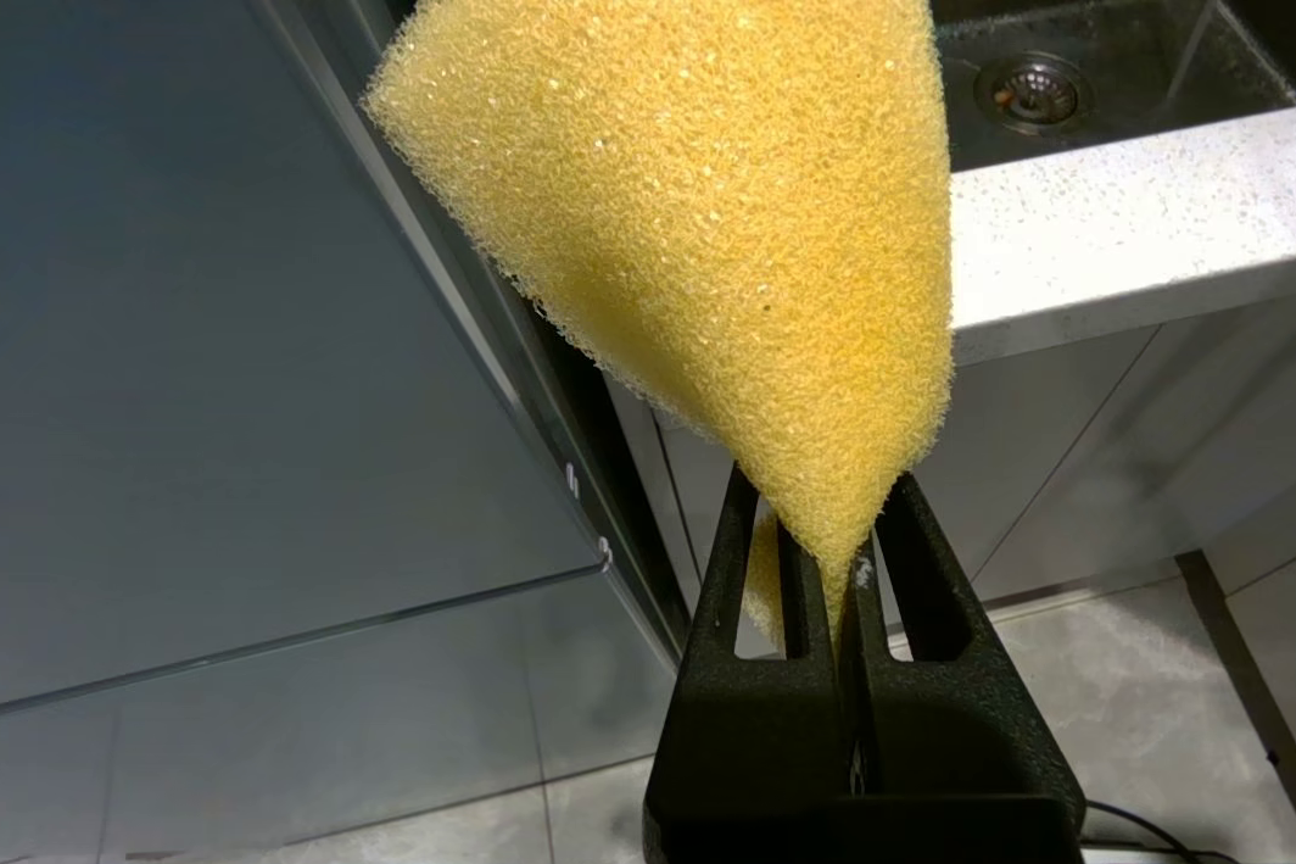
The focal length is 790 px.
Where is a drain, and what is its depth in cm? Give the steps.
Location: (1033, 89)
Edge pixels: (977, 93), (1089, 93)
Apparent size = 1089 − 977 = 112 px
Physical size ≈ 11.0 cm
Depth = focal length × physical size / apparent size = 790 × 11.0 / 112 = 77.6 cm
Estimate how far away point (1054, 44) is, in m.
0.827
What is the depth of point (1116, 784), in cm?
106.0
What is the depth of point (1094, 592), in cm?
116.8
